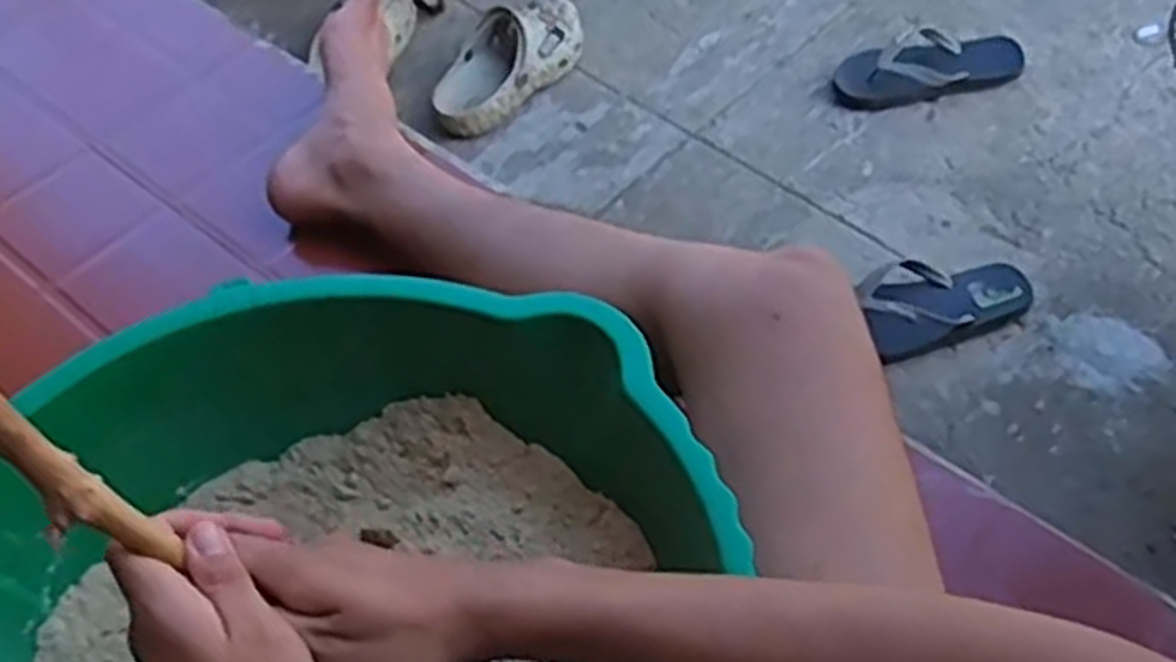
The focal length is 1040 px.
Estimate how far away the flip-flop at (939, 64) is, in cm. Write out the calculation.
Edges: (829, 84), (1022, 46)
Physical span: about 26.3 cm
Apparent span = sqrt((1022 - 829)^2 + (84 - 46)^2) = 197 px
Depth = focal length * physical span / apparent span = 1040 * 26.3 / 197 = 138.8 cm
